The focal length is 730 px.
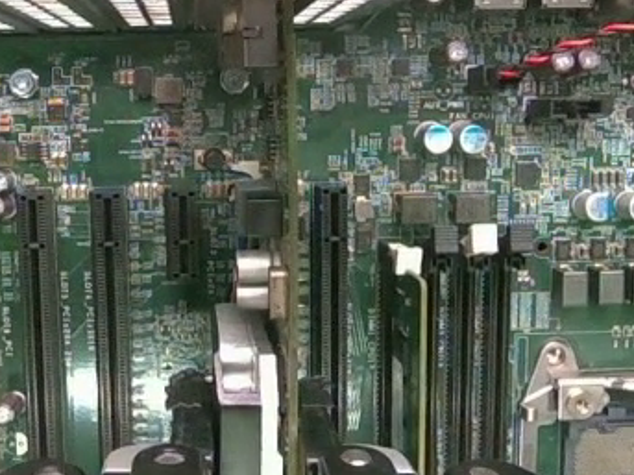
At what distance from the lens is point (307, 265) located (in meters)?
0.209

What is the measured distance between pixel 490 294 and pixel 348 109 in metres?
0.067

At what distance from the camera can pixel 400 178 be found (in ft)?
0.695

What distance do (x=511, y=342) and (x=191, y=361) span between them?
0.306 feet

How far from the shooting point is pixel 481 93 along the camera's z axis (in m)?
0.211

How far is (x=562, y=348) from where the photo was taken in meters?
0.228

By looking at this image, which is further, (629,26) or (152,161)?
(152,161)

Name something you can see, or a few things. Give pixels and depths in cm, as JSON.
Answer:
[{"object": "green motherboard", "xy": [156, 109], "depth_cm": 19.7}, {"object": "gpu", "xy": [246, 394], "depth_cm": 13.1}]

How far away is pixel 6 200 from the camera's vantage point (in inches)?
7.50

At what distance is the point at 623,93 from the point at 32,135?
0.552 feet

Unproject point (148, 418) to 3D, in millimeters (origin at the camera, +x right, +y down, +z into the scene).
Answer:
(-49, 53, 212)

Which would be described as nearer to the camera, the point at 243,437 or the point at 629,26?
the point at 243,437

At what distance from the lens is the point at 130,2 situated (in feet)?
0.452

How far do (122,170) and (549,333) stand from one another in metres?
0.133

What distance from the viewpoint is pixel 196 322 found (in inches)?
8.26

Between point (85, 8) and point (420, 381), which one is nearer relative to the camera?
point (85, 8)

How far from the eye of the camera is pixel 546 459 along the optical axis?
0.234 m

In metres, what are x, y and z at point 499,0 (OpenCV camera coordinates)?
(0.047, -0.062, 0.192)
